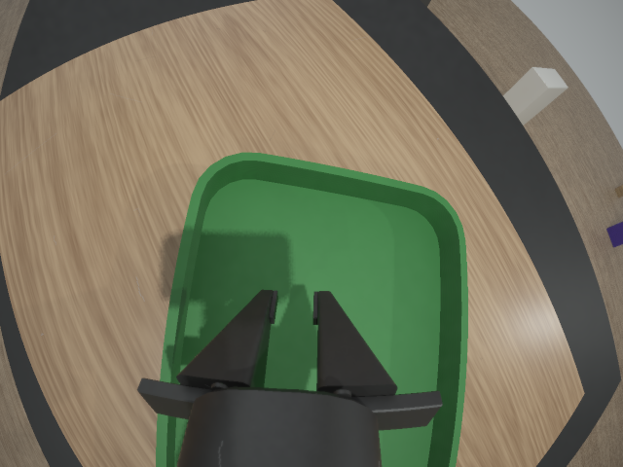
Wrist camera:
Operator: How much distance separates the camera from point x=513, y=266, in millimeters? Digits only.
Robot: 236
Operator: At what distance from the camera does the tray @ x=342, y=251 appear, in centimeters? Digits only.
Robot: 20.2
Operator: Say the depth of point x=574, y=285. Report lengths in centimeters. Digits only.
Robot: 25.2
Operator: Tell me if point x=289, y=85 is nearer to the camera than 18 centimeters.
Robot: no
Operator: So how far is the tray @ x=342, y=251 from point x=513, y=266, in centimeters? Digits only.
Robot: 16.2
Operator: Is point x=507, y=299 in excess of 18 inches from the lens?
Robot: no
